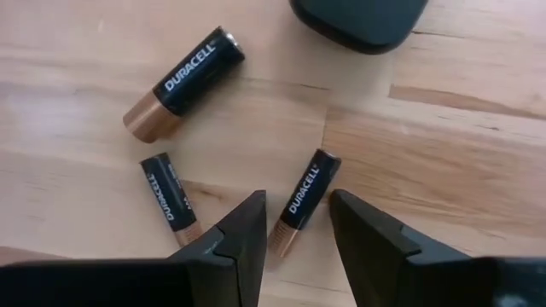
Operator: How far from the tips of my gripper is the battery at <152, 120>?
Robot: 6.3 cm.
